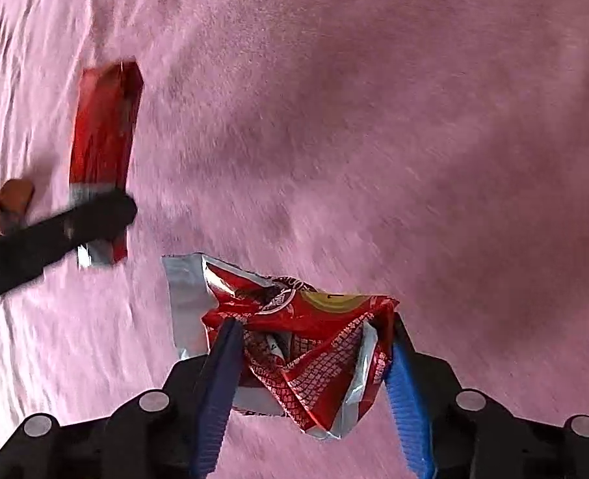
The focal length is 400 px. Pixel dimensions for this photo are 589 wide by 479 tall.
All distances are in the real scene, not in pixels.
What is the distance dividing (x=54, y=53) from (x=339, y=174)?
0.307 meters

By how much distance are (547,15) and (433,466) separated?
0.163 m

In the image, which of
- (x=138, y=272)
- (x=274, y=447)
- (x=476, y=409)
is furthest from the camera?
(x=138, y=272)

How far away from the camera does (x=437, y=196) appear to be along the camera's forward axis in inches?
5.69

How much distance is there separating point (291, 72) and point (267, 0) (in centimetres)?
4.8

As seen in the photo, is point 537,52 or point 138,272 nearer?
point 537,52

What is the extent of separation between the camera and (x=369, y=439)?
15.6 centimetres

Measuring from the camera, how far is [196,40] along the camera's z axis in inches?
7.90

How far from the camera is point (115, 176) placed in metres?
0.152

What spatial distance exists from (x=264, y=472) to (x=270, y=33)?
0.222 metres

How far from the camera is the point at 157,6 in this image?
219mm

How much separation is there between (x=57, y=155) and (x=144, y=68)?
0.122 meters

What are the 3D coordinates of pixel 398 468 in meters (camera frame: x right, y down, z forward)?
(0.044, 0.100, 0.149)

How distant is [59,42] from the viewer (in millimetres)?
286

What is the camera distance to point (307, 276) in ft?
0.562

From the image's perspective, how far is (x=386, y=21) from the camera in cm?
15.1

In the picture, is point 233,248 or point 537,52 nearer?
point 537,52

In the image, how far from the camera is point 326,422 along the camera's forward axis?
105mm

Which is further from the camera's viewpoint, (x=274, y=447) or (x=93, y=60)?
(x=93, y=60)

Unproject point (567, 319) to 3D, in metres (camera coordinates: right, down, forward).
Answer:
(0.100, 0.030, 0.120)

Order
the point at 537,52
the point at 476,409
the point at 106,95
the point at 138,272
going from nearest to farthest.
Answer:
the point at 476,409
the point at 537,52
the point at 106,95
the point at 138,272

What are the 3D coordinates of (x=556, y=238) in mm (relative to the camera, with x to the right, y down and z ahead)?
(95, 0, 123)

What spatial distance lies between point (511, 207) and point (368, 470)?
12.7 centimetres
